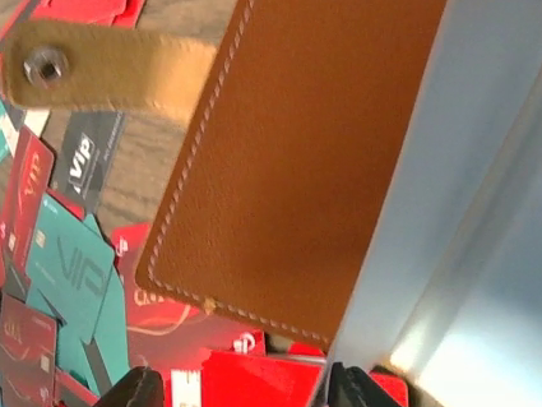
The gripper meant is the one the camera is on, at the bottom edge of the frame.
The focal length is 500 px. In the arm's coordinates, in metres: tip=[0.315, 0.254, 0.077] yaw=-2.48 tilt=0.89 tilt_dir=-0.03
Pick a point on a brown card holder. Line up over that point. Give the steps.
Brown card holder: pixel (260, 235)
Spot straight below the gripper: (402, 352)
Gap right in the picture: about -0.014 m
Gap up in the picture: about 0.032 m
Picture right, in the arm's axes = (cos(yaw), sin(yaw)) = (cos(-2.48), sin(-2.48)) = (-0.789, -0.614)
Picture up, in the arm's axes = (-sin(yaw), cos(yaw)) = (0.614, -0.789)
Move = gap right * picture right + gap up * picture up = -0.014 * (-0.789, -0.614) + 0.032 * (0.614, -0.789) = (0.031, -0.017) m
Goal = tip + move = (0.315, 0.254) + (0.031, -0.017) = (0.346, 0.237) m
Length of the move = sqrt(0.031^2 + (-0.017)^2) = 0.035 m
Lined up before moving (within 0.02 m)? 0.035 >= 0.02, so no
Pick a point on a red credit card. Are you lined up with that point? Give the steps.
Red credit card: pixel (31, 169)
Spot straight below the gripper: (402, 352)
Gap right in the picture: about -0.244 m
Gap up in the picture: about 0.084 m
Picture right, in the arm's axes = (cos(yaw), sin(yaw)) = (cos(-2.48), sin(-2.48)) = (-0.789, -0.614)
Picture up, in the arm's axes = (-sin(yaw), cos(yaw)) = (0.614, -0.789)
Move = gap right * picture right + gap up * picture up = -0.244 * (-0.789, -0.614) + 0.084 * (0.614, -0.789) = (0.244, 0.084) m
Goal = tip + move = (0.315, 0.254) + (0.244, 0.084) = (0.559, 0.338) m
Length of the move = sqrt(0.244^2 + 0.084^2) = 0.258 m
Lined up (within 0.02 m)? 0.258 >= 0.02, so no
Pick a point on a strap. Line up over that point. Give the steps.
Strap: pixel (114, 69)
Spot straight below the gripper: (402, 352)
Gap right in the picture: about -0.038 m
Gap up in the picture: about 0.073 m
Picture right, in the arm's axes = (cos(yaw), sin(yaw)) = (cos(-2.48), sin(-2.48)) = (-0.789, -0.614)
Picture up, in the arm's axes = (-sin(yaw), cos(yaw)) = (0.614, -0.789)
Move = gap right * picture right + gap up * picture up = -0.038 * (-0.789, -0.614) + 0.073 * (0.614, -0.789) = (0.075, -0.034) m
Goal = tip + move = (0.315, 0.254) + (0.075, -0.034) = (0.390, 0.220) m
Length of the move = sqrt(0.075^2 + (-0.034)^2) = 0.082 m
Lined up before moving (within 0.02 m)? 0.082 >= 0.02, so no
